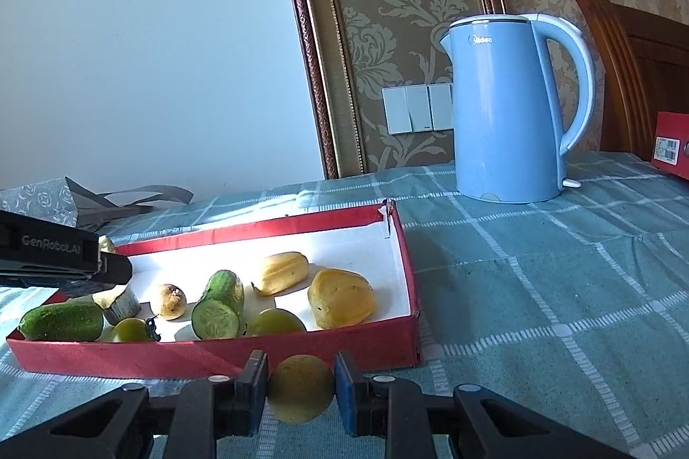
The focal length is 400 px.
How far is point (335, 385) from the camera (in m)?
0.12
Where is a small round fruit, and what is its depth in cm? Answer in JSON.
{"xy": [300, 388], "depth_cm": 11.6}
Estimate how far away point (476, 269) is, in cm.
29.6
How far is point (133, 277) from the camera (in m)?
0.40
